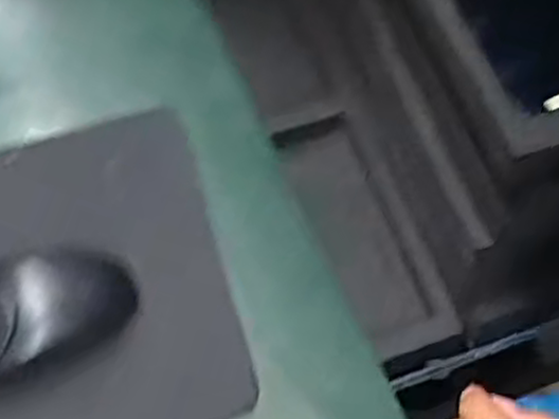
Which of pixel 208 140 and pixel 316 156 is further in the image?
pixel 316 156

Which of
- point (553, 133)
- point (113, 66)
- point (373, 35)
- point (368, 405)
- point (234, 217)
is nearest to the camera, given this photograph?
point (553, 133)

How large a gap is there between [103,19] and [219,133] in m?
0.122

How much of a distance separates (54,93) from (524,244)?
33.4cm

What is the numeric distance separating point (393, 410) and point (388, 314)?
149 mm

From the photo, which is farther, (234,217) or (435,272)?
(435,272)

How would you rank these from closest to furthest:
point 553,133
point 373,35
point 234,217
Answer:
point 553,133
point 234,217
point 373,35

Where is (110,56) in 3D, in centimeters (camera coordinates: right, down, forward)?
(-11.7, -10.6, 58.8)

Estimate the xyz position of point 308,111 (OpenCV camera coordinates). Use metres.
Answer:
(0.024, -0.079, 0.669)

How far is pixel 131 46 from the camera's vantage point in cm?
59.2

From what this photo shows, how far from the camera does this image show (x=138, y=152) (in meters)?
0.512

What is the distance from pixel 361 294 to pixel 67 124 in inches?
9.52

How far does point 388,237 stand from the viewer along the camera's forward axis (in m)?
0.615

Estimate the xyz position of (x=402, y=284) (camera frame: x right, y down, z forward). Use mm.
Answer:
(90, 54, 601)

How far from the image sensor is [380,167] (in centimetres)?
63.9

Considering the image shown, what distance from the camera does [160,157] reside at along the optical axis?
1.682ft

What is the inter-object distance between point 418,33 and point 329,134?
0.123 meters

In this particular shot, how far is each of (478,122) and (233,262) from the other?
0.162 meters

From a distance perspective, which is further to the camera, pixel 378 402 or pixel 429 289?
pixel 429 289

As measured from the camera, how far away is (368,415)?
1.449ft

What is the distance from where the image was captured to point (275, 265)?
1.640 ft

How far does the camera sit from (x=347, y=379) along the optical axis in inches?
17.97

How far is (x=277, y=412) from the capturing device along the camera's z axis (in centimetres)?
44.3
